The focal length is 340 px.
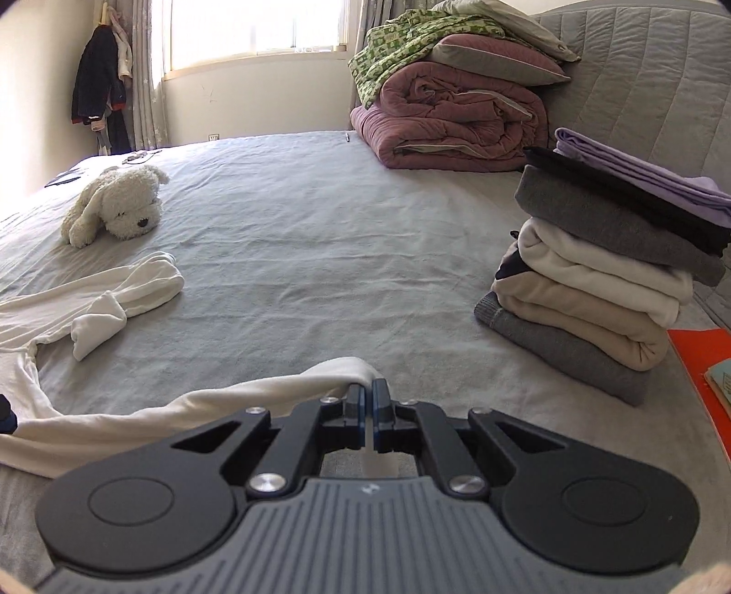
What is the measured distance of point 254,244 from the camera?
0.47 metres

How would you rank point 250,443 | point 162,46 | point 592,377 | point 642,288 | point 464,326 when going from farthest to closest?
point 162,46 > point 464,326 > point 592,377 > point 642,288 > point 250,443

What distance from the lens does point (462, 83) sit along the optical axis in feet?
2.48

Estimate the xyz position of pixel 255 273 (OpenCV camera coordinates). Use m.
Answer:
(-0.138, -0.038, 0.402)

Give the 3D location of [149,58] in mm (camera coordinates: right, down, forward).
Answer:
(-1529, -1722, 1533)

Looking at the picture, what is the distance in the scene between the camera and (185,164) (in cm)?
91.7

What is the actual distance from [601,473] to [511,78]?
1.02 m

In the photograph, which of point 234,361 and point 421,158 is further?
point 421,158

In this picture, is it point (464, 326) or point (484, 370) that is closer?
point (484, 370)

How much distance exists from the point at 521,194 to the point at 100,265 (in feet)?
1.89

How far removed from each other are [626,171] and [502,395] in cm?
21.2

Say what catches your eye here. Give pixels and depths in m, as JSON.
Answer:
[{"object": "bunched sleeve", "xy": [118, 301], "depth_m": 0.315}, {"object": "toy dog", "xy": [115, 205], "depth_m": 0.452}]

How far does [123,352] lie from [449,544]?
1.159 feet

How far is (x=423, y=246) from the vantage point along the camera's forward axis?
1.536 feet

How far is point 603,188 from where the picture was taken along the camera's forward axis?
0.21 metres

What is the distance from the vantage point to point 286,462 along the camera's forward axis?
6.3 cm

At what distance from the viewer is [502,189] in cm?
71.1

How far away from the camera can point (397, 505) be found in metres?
0.05
